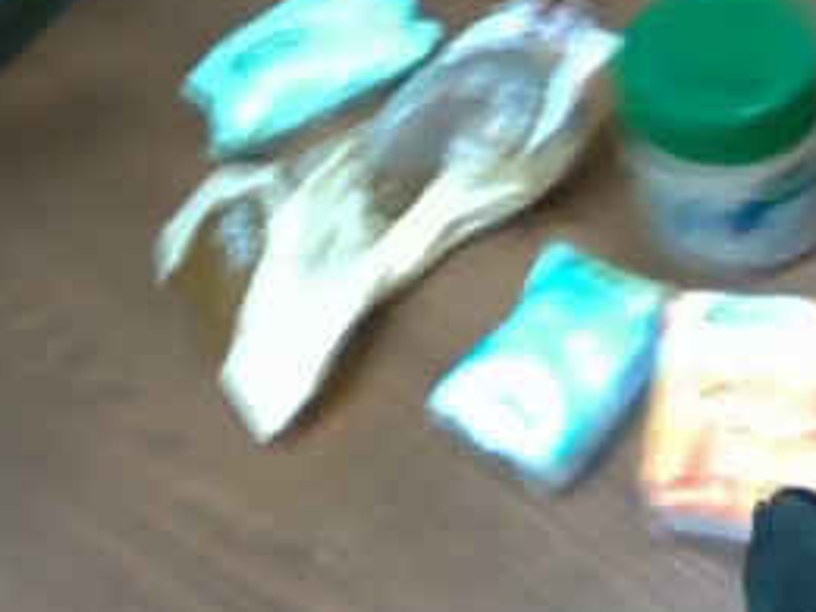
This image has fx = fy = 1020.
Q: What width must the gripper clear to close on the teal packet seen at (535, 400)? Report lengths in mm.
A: Roughly 49 millimeters.
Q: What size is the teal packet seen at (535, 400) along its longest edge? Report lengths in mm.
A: Roughly 75 millimeters.
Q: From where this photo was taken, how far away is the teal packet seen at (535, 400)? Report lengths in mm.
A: Roughly 334 millimeters.
